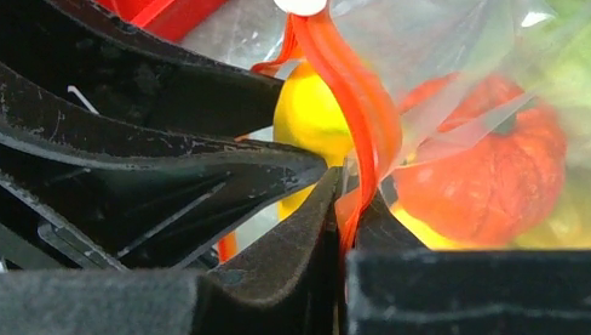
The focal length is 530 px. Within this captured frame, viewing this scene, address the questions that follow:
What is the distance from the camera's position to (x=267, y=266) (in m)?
0.09

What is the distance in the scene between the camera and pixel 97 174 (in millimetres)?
170

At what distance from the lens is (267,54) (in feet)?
1.58

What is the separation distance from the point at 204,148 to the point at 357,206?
79 mm

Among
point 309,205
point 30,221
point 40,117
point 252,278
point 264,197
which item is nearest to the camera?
point 252,278

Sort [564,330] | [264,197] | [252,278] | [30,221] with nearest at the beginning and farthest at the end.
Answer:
[564,330] → [252,278] → [30,221] → [264,197]

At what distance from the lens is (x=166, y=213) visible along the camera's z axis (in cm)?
19.0

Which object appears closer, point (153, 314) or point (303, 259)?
point (153, 314)

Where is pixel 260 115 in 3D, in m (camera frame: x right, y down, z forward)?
(-0.014, -0.022, 0.225)

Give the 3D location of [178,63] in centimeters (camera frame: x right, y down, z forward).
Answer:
(-4.2, -3.8, 19.8)

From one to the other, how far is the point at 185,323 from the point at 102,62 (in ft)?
0.57

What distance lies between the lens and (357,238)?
0.10m

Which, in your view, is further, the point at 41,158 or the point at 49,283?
the point at 41,158

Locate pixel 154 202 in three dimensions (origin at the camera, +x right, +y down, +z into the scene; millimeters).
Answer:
(-47, 11, 188)

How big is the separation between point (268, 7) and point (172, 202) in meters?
0.33

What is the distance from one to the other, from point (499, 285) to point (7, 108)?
136 millimetres

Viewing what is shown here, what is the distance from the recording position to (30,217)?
0.564ft

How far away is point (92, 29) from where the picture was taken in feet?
0.60

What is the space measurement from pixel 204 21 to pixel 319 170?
0.37 m

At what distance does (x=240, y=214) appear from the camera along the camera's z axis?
0.20 m

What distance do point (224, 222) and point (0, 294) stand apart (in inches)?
6.52

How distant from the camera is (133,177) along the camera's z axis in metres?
0.18
